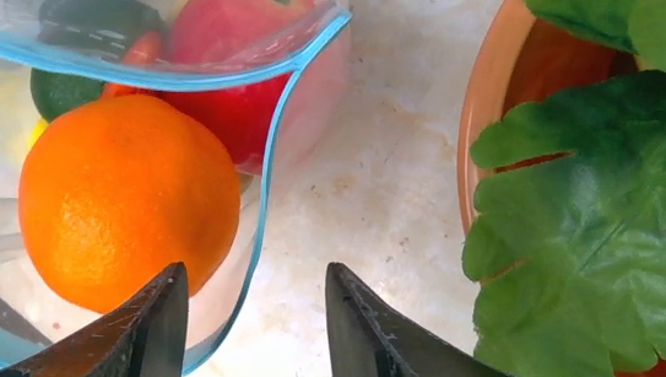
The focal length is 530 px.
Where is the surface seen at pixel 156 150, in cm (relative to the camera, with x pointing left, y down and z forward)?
(5.4, -1.2, 15.6)

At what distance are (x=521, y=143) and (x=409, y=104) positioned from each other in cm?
18.4

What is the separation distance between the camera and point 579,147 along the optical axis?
0.12 m

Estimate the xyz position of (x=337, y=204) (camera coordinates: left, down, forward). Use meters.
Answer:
(-0.002, 0.009, 0.314)

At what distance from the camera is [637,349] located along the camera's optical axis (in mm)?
121

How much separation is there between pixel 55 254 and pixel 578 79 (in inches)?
5.99

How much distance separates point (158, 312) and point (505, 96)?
90mm

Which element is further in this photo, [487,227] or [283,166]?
[283,166]

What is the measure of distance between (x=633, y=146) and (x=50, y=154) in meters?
0.15

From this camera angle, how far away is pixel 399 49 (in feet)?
1.01

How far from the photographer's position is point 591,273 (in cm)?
12.1

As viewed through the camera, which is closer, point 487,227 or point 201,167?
point 487,227

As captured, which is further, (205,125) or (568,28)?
(205,125)

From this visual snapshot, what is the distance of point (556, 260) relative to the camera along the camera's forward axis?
0.398 ft

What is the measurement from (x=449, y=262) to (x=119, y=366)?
23.8 cm

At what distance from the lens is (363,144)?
12.24 inches

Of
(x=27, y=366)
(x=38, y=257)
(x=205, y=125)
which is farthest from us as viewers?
(x=205, y=125)

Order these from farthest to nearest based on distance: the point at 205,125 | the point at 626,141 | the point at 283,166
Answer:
the point at 283,166, the point at 205,125, the point at 626,141

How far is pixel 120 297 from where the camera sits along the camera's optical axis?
15.2 centimetres

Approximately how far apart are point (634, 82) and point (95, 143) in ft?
0.46

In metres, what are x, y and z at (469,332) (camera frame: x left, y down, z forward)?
(-0.071, 0.076, 0.289)

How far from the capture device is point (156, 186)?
6.03 inches

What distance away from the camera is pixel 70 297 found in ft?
0.51
